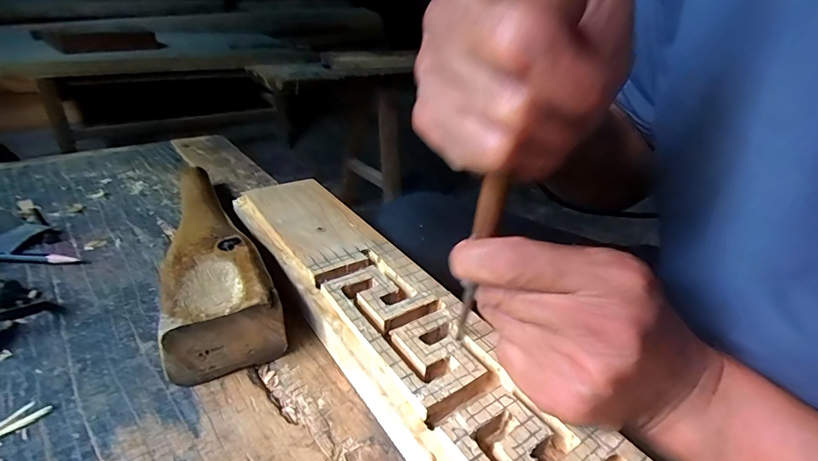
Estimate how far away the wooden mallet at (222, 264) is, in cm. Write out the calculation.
Endpoints: (188, 166), (229, 373)
Physical size: about 16.8 cm
Size in the image = sqrt((229 - 188)^2 + (373 - 166)^2) = 211 px
Focal length: about 420 px
Depth = focal length * physical size / size in the image = 420 * 16.8 / 211 = 33.4 cm
